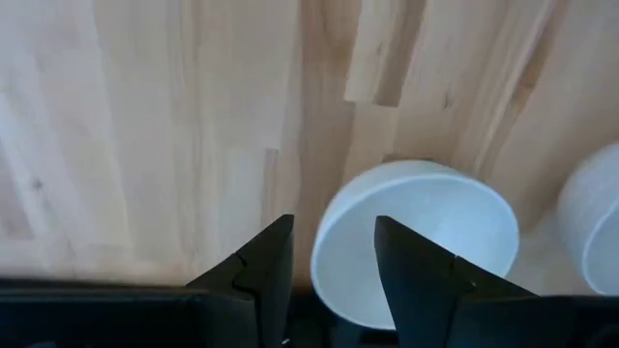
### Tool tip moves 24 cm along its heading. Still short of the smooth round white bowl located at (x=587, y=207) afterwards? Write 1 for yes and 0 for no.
0

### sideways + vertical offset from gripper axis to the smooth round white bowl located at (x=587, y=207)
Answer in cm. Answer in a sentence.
The in-plane displacement from the gripper axis to the smooth round white bowl located at (x=587, y=207) amounts to 19.4 cm to the right and 4.4 cm down.

